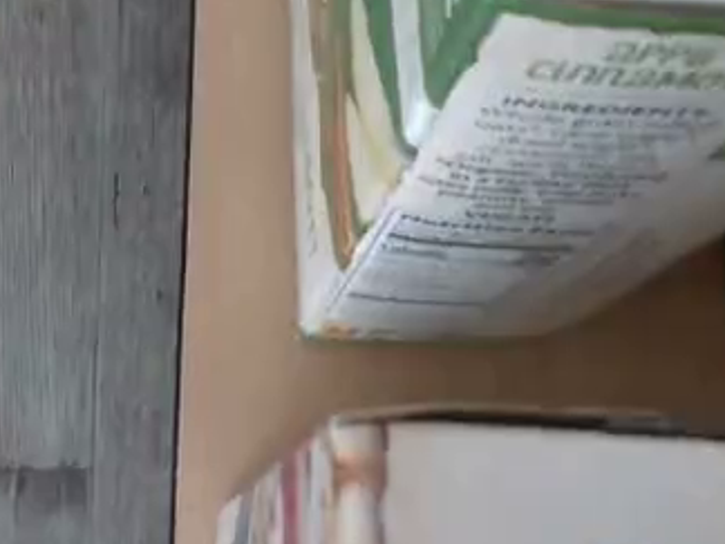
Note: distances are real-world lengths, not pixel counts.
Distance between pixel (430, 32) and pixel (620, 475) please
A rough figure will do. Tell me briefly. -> About 64 mm apart.
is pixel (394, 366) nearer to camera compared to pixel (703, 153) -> no
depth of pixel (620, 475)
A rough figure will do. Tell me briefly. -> Looks like 128 mm.
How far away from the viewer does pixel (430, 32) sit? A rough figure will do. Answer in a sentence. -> The camera is 167 mm from pixel (430, 32).
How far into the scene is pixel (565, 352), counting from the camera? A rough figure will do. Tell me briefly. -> About 341 mm from the camera.
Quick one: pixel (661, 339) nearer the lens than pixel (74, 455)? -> yes
